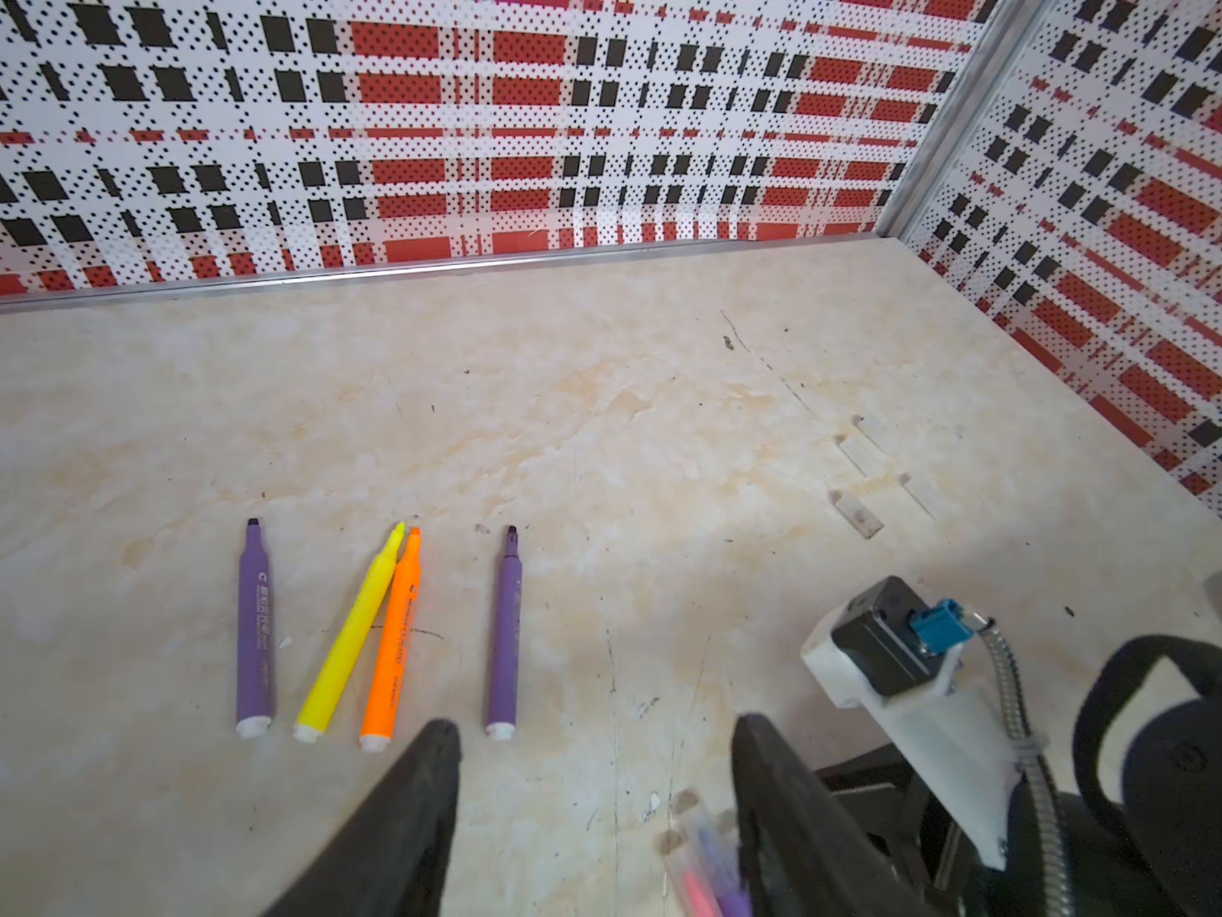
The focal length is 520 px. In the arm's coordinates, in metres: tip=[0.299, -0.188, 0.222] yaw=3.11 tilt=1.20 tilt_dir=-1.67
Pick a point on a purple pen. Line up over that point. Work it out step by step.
Purple pen: at (511, 568)
Where the gripper would land: (527, 869)
Gap right in the image ~ -0.022 m
Gap up in the image ~ 0.142 m
Image right, in the arm's axes = (cos(yaw), sin(yaw)) = (cos(3.11), sin(3.11)) = (-1.000, 0.032)
Image up, in the arm's axes = (-sin(yaw), cos(yaw)) = (-0.032, -1.000)
Move = gap right * image right + gap up * image up = -0.022 * (-1.000, 0.032) + 0.142 * (-0.032, -1.000) = (0.017, -0.143) m
Target = tip + move = (0.299, -0.188) + (0.017, -0.143) = (0.316, -0.331) m
Distance to move = sqrt(0.017**2 + (-0.143)**2) = 0.144 m
Lined up before the move (within 0.02 m)? 0.144 >= 0.02, so no
